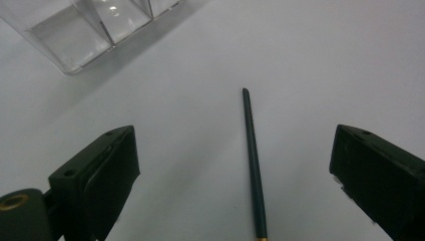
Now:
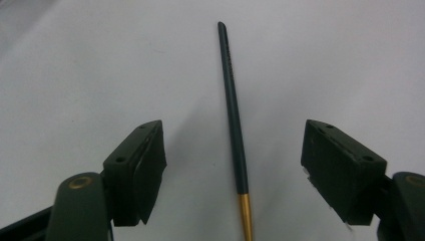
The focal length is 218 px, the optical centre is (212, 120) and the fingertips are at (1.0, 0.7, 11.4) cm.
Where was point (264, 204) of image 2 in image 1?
out of view
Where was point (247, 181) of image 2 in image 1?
[265, 222]
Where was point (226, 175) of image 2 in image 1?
[246, 217]
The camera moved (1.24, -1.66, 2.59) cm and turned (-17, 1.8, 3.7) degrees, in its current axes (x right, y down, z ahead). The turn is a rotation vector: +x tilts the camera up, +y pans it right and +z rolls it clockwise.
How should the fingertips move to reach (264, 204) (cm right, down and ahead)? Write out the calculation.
In image 1: out of view, so can't triangulate
Estimated depth ≈ 14.6 cm
Right of the camera = (x - centre x) × depth / focal length = (264 - 212) × 14.6 / 218 = 3.5 cm
Down from the camera = (y - centre y) × depth / focal length = (204 - 120) × 14.6 / 218 = 5.6 cm
From the fingertips = (right, down, depth) - fingertips = (3.5, 5.6, 14.6) - (1.0, 0.7, 11.4) = (2.5, 4.9, 3.2) cm
Would closing now pinch that exact spot? no
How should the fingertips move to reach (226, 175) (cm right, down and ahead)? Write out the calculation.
In image 1: (246, 217)
Lens distortion: small
With the camera's turn undone = (246, 217) rotated by (17, -1.8, -3.7) degrees = (240, 145)
Shift in y = 145 - 175 = -30 px
Pixels from centre = 145 - 120 = 25 px
Depth = (focal length × move down - pixels from centre × move ahead) / shift = (218 × (-1.66) - 25 × 2.59) / (-30) = (-361.88 - 64.75) / (-30) = -426.63 / (-30) = 14.2 cm
Right of the camera = (x - centre x) × depth / focal length = (226 - 212) × 14.2 / 218 = 0.9 cm
Down from the camera = (y - centre y) × depth / focal length = (175 - 120) × 14.2 / 218 = 3.6 cm
From the fingertips = (right, down, depth) - fingertips = (0.9, 3.6, 14.2) - (1.0, 0.7, 11.4) = (-0.1, 2.9, 2.8) cm
Would closing now pinch that exact spot? no
